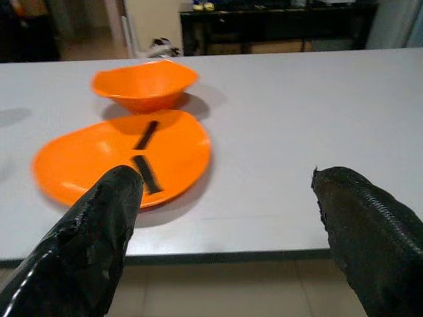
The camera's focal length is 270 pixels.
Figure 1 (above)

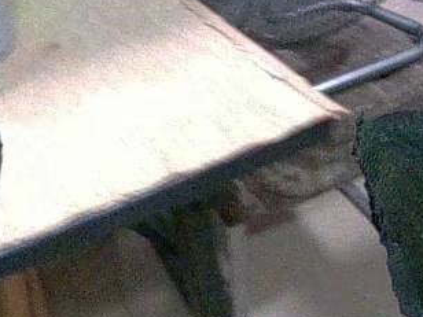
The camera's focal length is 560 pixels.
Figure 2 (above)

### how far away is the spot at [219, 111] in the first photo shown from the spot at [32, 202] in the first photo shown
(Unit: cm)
30.5

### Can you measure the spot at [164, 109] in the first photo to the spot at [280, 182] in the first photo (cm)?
23.4

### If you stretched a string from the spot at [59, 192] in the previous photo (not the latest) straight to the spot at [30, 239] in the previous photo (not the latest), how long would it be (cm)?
5.6

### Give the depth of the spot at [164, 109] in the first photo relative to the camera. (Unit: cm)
44.6

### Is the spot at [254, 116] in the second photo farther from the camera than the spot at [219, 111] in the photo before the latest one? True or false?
false

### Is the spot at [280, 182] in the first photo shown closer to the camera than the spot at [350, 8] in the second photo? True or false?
true

